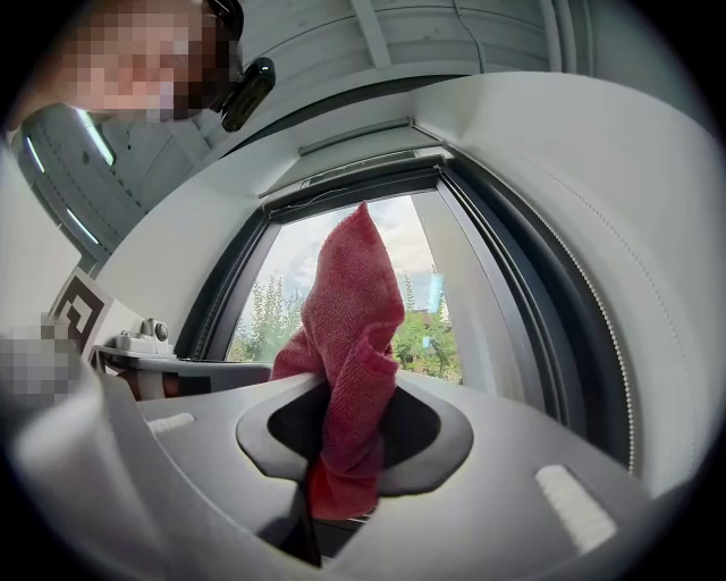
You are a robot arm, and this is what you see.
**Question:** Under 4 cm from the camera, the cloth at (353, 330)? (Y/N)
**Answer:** N

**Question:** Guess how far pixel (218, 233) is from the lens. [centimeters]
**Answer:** Estimated at 42.6 cm.

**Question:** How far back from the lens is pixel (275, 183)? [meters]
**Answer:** Somewhere near 0.674 m.

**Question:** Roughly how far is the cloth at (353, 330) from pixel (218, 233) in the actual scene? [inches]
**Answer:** Close to 23.4 in.

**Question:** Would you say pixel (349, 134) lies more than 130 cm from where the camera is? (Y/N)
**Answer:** N

